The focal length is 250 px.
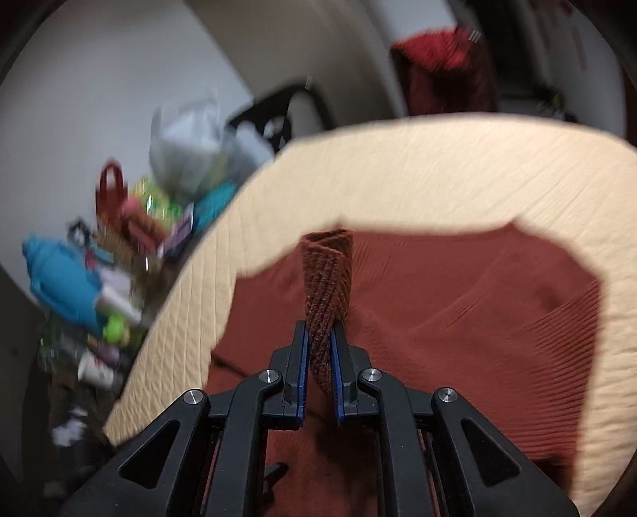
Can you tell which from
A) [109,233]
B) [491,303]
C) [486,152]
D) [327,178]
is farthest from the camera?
[109,233]

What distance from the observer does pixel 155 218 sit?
0.644m

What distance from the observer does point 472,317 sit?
14.5 cm

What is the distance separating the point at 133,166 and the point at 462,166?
0.929m

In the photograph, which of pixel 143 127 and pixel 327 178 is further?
pixel 143 127

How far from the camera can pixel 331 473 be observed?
4.67 inches

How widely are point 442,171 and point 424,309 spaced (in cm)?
20.3

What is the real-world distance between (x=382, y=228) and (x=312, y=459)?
22.6 cm

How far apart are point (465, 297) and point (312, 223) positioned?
221mm

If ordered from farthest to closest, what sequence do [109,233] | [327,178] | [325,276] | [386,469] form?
[109,233], [327,178], [325,276], [386,469]

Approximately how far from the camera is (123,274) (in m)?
0.450

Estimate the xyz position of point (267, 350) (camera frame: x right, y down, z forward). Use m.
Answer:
(-0.045, 0.079, 0.211)

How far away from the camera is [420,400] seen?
6.9 cm

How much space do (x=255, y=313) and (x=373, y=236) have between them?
5.78 inches

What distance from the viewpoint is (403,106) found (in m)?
0.780

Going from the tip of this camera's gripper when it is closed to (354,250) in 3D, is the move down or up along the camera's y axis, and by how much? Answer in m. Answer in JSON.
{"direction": "up", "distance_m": 0.052}

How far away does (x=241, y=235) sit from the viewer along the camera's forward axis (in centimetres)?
40.7

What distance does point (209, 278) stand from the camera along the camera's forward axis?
36.4 cm

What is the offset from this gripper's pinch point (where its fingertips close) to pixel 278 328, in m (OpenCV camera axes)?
(-0.037, 0.023, 0.094)

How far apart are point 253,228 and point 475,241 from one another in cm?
33.3

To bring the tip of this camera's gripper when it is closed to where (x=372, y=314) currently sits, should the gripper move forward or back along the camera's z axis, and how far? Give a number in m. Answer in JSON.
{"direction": "forward", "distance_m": 0.062}

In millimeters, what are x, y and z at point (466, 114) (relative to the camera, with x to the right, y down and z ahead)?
(525, -529, 612)

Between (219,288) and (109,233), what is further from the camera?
(109,233)

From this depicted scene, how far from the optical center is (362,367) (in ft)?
0.278

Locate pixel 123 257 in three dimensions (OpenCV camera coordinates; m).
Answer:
(-0.539, -0.021, 0.524)

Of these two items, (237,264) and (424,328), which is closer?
(424,328)

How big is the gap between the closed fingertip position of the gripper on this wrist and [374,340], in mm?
66
